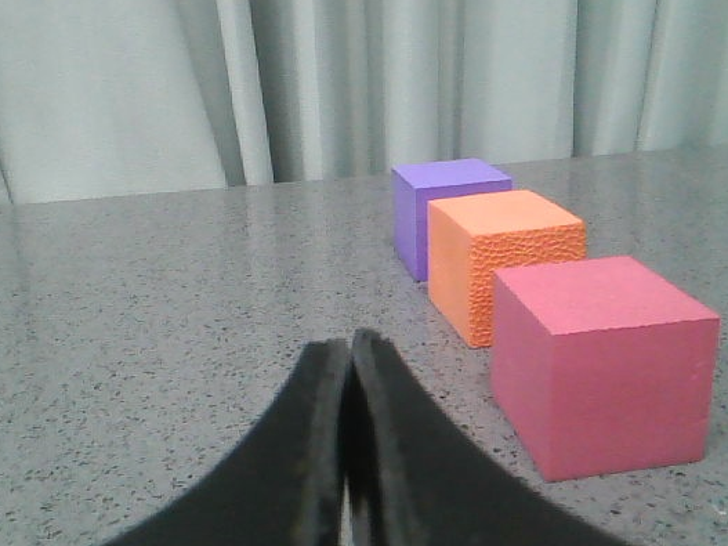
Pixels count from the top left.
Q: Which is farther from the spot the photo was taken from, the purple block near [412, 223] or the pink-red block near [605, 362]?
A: the purple block
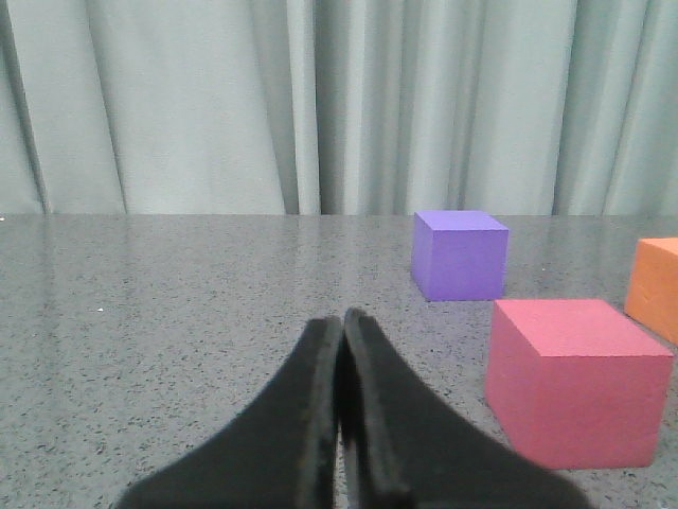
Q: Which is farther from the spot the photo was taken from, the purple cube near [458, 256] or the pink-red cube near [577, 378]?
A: the purple cube
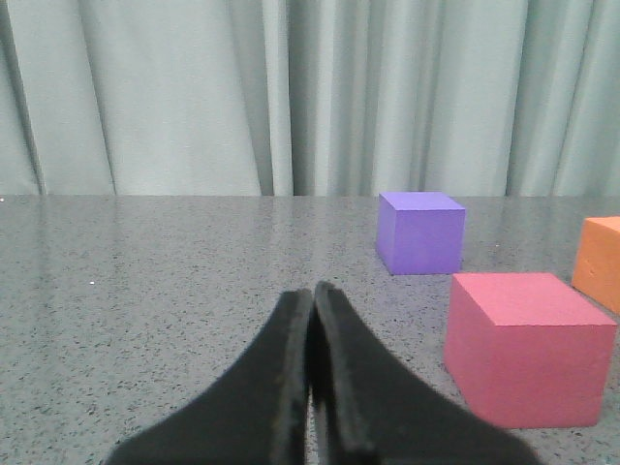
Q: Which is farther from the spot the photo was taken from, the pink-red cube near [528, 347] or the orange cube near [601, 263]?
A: the orange cube
